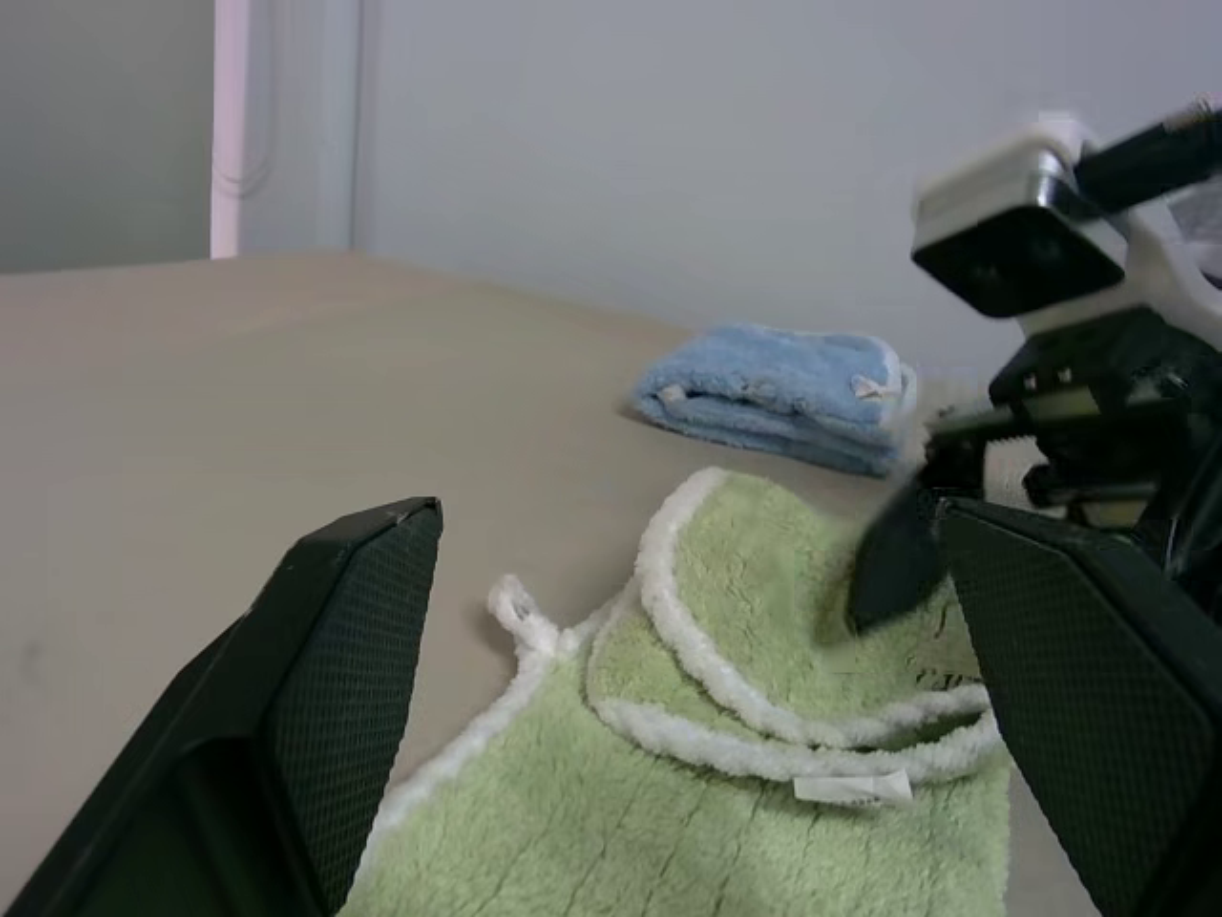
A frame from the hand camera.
The actual length of the blue towel near (774,390) is close to 13cm.
The blue towel near (774,390) appears at a camera distance of 37cm.
